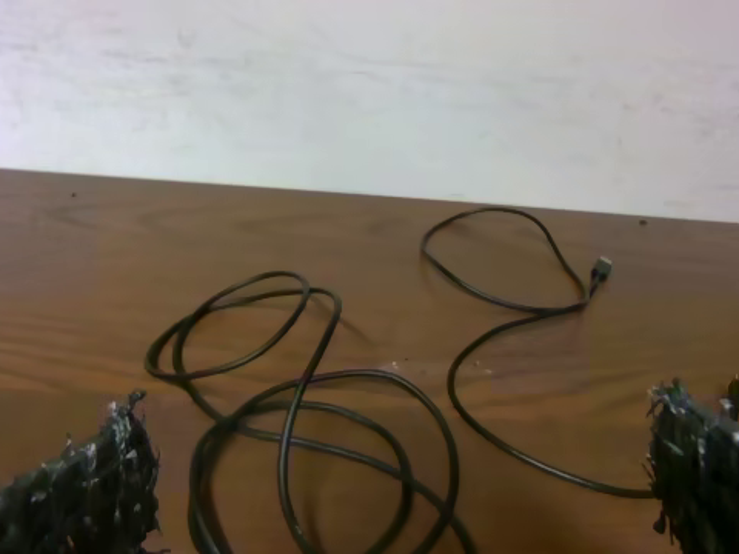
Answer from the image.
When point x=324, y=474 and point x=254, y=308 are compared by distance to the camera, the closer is point x=324, y=474.
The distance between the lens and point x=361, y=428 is 30.8cm.
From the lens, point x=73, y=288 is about 41.5cm away.
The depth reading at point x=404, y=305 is 42.0cm.
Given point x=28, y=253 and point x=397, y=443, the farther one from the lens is point x=28, y=253.
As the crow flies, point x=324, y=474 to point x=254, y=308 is 16.7cm.
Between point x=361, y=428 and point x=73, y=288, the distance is 27.3cm.
